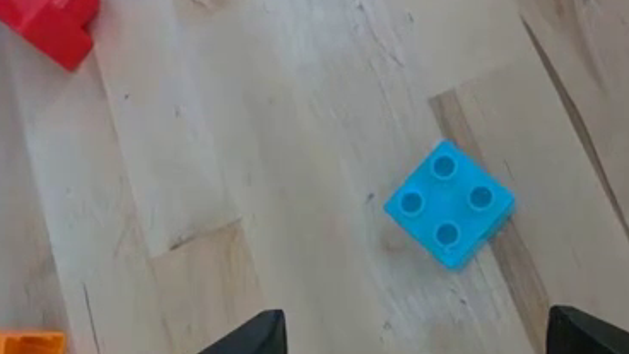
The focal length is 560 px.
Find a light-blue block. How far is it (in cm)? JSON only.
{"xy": [452, 206], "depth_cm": 18.4}
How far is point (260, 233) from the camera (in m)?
0.22
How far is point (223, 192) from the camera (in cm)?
23.1
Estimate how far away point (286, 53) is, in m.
0.23
